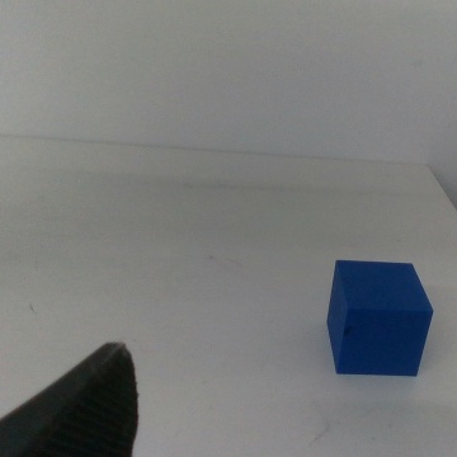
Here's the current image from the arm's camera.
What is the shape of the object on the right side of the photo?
A cube

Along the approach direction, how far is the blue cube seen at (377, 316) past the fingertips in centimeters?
18.7cm

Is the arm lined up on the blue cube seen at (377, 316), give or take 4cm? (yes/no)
no

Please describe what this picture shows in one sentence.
The picture shows a blue cube resting on a plain white surface in front of a pale wall, with part of a dark gripper finger visible at the lower left.

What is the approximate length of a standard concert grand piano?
About 2.7 metres

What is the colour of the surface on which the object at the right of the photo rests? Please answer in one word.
White

